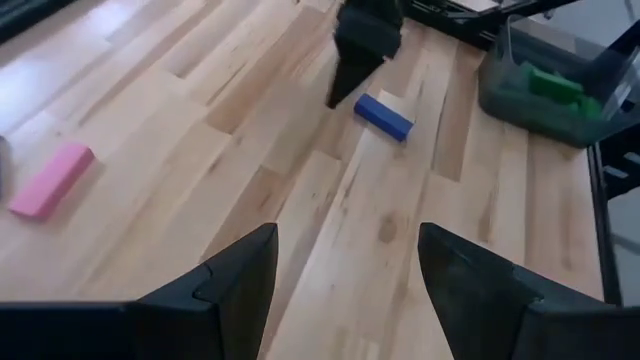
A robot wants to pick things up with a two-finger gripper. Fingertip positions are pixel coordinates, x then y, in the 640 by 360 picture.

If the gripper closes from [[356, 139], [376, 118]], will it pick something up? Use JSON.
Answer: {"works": false, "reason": "finger_hits_object"}

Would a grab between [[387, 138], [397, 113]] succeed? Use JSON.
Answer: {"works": true}

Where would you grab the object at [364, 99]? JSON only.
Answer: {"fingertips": [[352, 102], [411, 136]]}

